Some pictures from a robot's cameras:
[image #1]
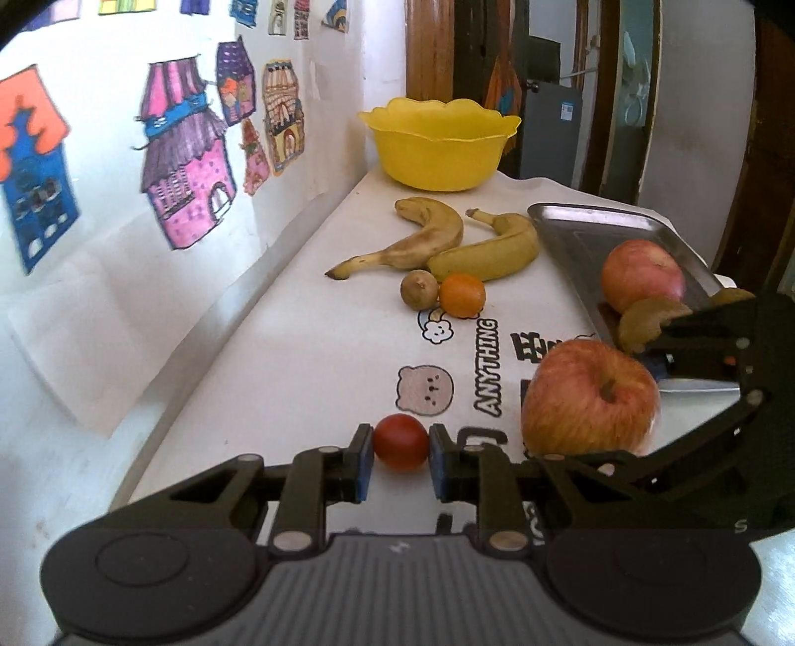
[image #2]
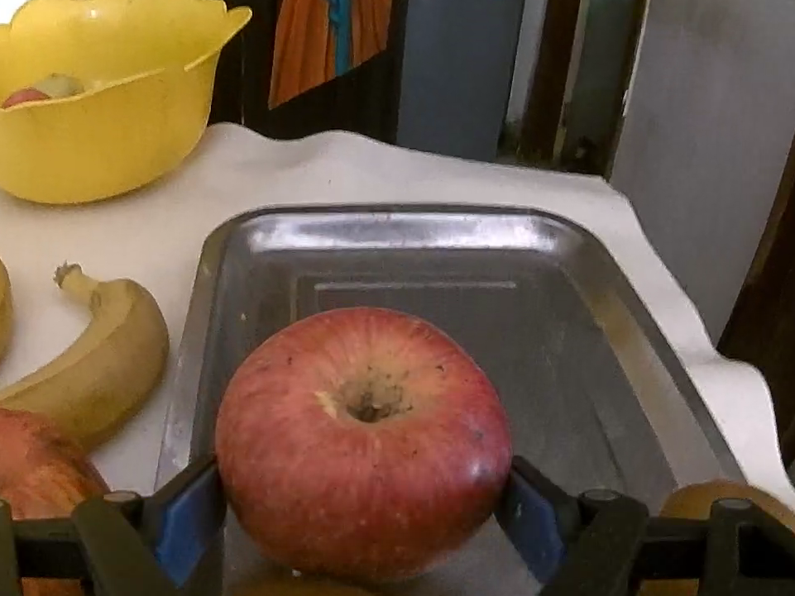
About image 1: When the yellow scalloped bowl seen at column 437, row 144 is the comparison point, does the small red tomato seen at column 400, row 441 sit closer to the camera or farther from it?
closer
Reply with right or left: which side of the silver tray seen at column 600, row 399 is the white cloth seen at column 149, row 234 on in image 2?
left
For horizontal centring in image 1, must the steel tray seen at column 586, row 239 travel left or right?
left
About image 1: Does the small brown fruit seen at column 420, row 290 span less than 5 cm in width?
yes
